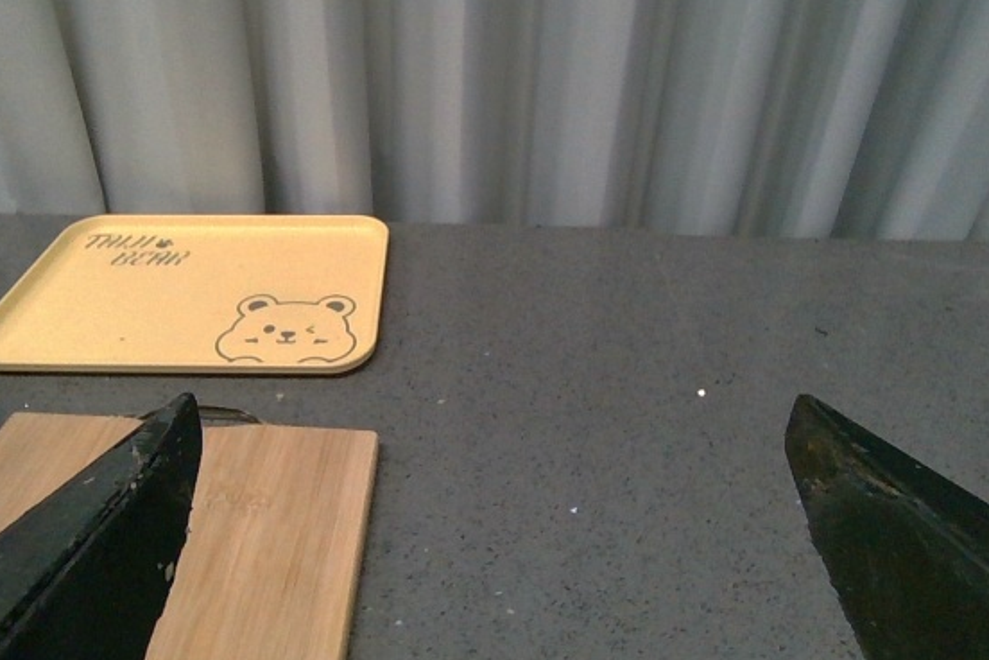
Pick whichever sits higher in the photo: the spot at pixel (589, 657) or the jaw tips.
the jaw tips
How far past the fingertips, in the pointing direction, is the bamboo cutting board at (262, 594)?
14.3 cm
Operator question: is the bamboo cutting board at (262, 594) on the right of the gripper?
no
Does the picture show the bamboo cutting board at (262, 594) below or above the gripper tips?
below
